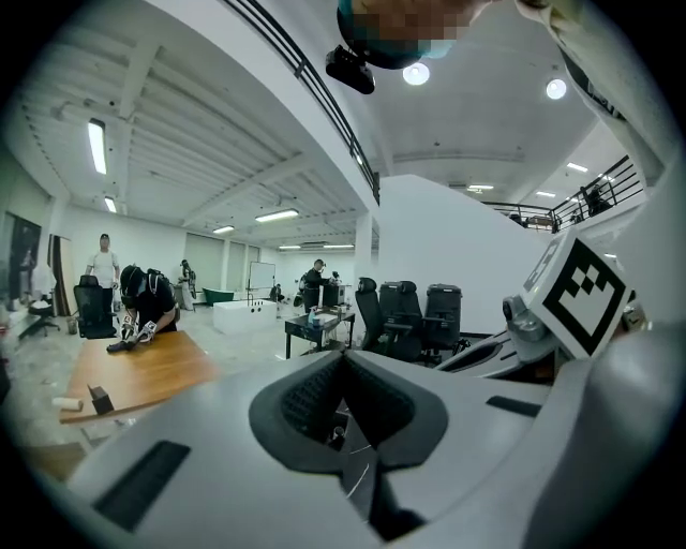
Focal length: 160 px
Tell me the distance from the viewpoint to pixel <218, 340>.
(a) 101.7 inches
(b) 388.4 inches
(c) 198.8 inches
(a)
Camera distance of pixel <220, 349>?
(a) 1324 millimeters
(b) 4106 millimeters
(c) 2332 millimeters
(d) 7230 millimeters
(c)
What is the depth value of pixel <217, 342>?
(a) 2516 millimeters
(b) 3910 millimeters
(a)
